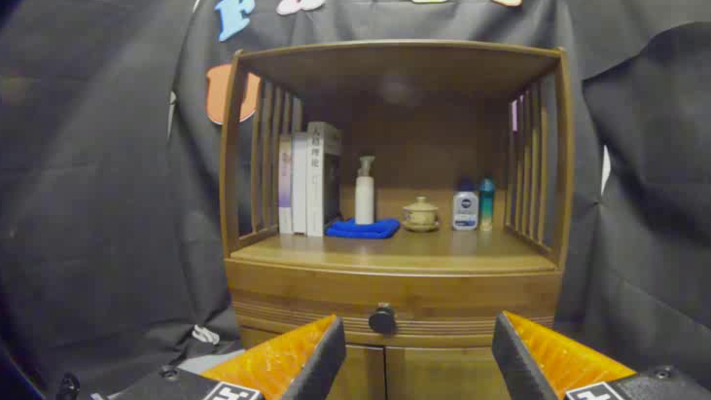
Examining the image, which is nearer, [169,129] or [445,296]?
[445,296]

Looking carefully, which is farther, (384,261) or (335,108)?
(335,108)

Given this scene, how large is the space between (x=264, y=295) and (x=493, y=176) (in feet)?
2.067

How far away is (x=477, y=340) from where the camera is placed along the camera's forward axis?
16.45 inches

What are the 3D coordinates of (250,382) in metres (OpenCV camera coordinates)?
(-0.040, 0.069, 0.083)

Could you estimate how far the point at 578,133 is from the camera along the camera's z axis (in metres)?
0.897

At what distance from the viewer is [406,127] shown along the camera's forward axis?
0.795m

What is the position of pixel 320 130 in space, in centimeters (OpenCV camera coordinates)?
(-8.1, -17.2, 67.4)

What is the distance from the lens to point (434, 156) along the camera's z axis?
78.4cm

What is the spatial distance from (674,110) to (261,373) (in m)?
0.977

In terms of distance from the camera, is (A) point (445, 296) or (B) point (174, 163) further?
(B) point (174, 163)

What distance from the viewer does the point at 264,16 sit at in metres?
1.230

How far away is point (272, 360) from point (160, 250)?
4.808 feet

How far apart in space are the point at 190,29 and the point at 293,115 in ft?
3.893

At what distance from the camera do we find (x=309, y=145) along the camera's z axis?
680 millimetres

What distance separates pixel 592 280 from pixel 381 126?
0.963 meters

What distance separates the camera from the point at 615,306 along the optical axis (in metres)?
0.697

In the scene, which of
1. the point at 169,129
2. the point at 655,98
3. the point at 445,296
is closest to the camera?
the point at 445,296

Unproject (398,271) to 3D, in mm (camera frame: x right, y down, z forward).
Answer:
(61, 122, 455)

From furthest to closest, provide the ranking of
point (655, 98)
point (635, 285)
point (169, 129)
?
point (169, 129) → point (635, 285) → point (655, 98)

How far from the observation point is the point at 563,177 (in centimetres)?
40.2

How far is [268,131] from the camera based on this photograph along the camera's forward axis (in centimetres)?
67.6

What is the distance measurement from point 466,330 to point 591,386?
0.415 meters
